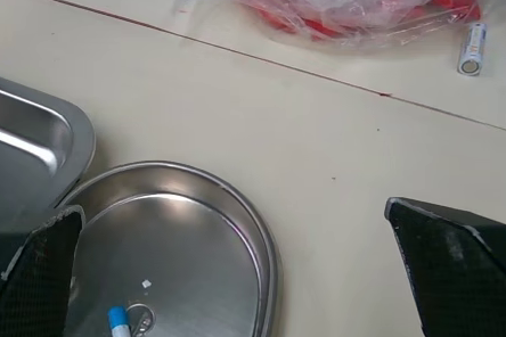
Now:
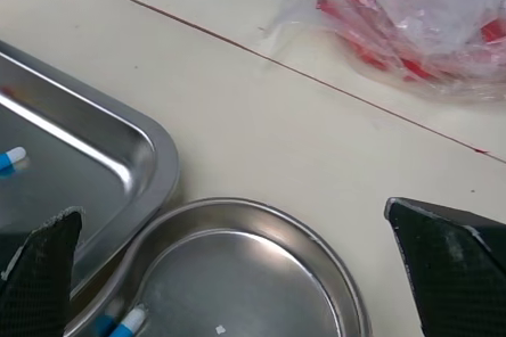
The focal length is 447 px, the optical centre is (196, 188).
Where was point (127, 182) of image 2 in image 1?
[49, 163]
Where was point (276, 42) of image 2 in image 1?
[190, 21]
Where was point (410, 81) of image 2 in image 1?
[317, 40]
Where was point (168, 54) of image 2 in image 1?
[86, 43]
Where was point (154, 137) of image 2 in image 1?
[70, 117]
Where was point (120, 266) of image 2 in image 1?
hidden
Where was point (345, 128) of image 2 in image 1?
[259, 89]
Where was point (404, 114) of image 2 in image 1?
[313, 70]
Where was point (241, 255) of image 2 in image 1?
[164, 215]
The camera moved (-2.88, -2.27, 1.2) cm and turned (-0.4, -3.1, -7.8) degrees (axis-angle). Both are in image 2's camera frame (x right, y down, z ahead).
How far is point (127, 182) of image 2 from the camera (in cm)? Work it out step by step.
In image 1: (49, 163)
Lens distortion: small
Corrected for the turn = (49, 163) rotated by (0.4, 3.1, 7.8) degrees = (80, 143)
Shift in x = 80 − 127 = -47 px
Pixels from centre = 80 − 196 = -116 px
Depth = (focal length × move right − pixels from centre × move ahead) / shift = (447 × (-2.88) − (-116) × 1.2) / (-47) = (-1287.36 − (-139.2)) / (-47) = -1148.16 / (-47) = 24.4 cm
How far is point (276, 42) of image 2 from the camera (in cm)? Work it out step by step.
In image 1: (190, 21)
Lens distortion: small
Corrected for the turn = (190, 21) rotated by (0.4, 3.1, 7.8) degrees = (237, 19)
Shift in x = 237 − 276 = -39 px
Pixels from centre = 237 − 196 = 41 px
Depth = (focal length × move right − pixels from centre × move ahead) / shift = (447 × (-2.88) − 41 × 1.2) / (-39) = (-1287.36 − 49.2) / (-39) = -1336.56 / (-39) = 34.3 cm
